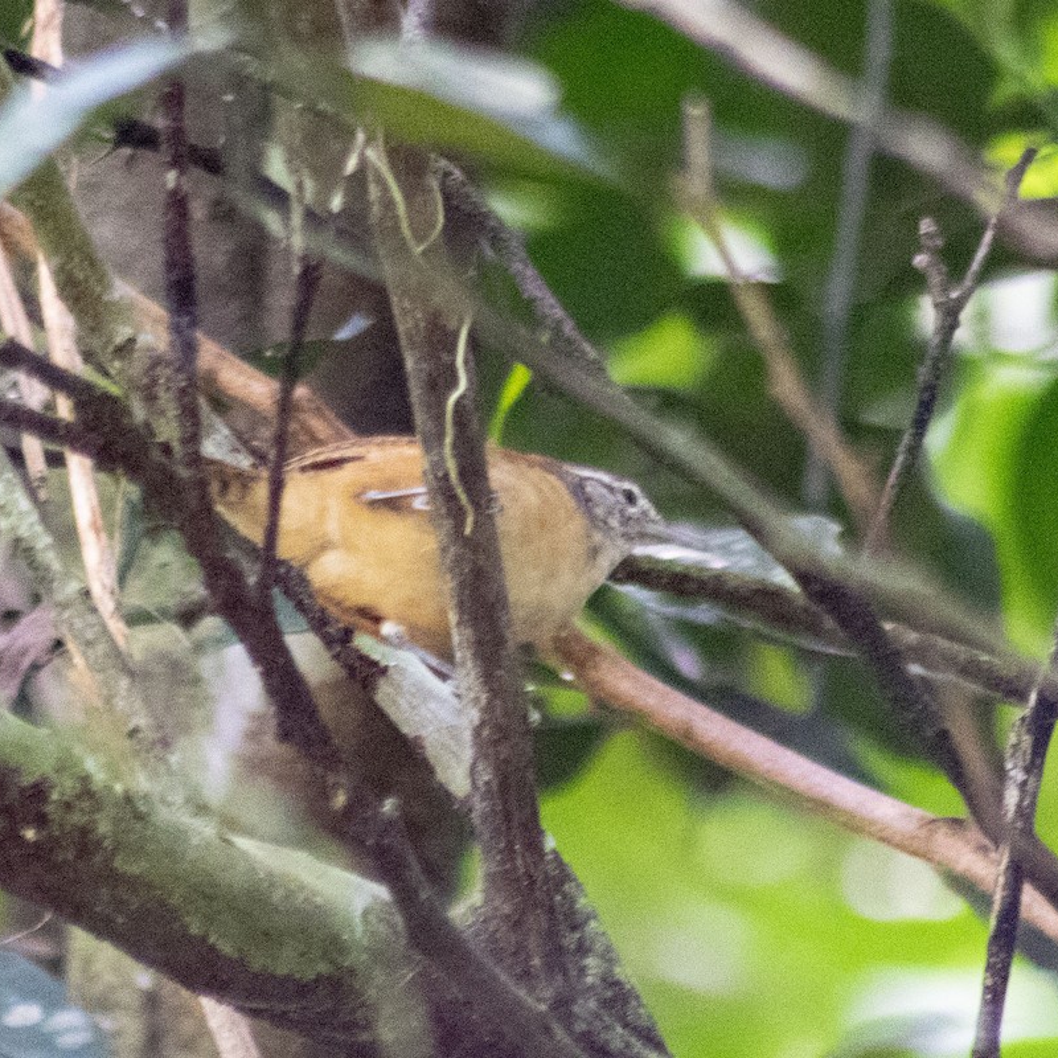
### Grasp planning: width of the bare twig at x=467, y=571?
~1.2 cm.

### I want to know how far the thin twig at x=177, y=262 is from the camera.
~43.9 cm.

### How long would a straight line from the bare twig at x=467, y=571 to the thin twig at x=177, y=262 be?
~11.2 cm.

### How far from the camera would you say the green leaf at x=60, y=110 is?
~39.6 cm.

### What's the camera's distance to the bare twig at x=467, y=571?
~51.2 cm.

